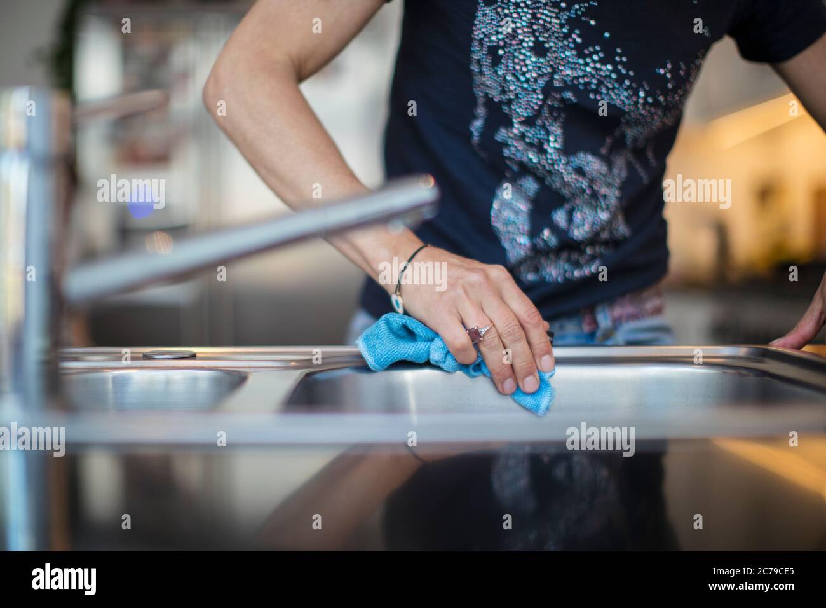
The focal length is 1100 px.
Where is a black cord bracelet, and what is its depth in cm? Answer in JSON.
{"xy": [398, 285], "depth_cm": 91.5}
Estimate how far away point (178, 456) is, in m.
0.724
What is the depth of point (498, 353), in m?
0.873
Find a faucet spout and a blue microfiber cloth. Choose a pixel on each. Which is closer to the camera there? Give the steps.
Faucet spout: at (251, 238), depth ≈ 62.1 cm
Blue microfiber cloth: at (434, 349), depth ≈ 91.3 cm
Compare the depths: 62.1 < 91.3
Closer: faucet spout
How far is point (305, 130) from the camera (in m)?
0.939
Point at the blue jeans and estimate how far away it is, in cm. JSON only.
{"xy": [577, 332], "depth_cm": 111.2}
